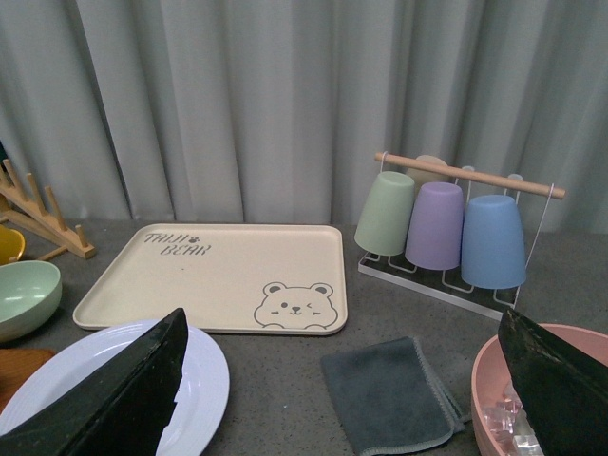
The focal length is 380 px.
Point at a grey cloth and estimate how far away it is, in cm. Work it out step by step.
Position in the image: (389, 394)
Opposite edges: (338, 415), (440, 381)
Apparent span = sqrt((440 - 338)**2 + (415 - 381)**2) = 108 px
True span ~ 12.1 cm
Distance from the camera = focal length * true span / apparent span = 380 * 12.1 / 108 = 42.6 cm
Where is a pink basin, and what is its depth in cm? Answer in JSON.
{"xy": [503, 408], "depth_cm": 36.0}
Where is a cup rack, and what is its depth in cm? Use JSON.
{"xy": [494, 179], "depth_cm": 50.4}
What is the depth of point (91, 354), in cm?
43.1
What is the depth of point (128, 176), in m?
0.713
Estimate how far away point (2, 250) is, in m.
0.627
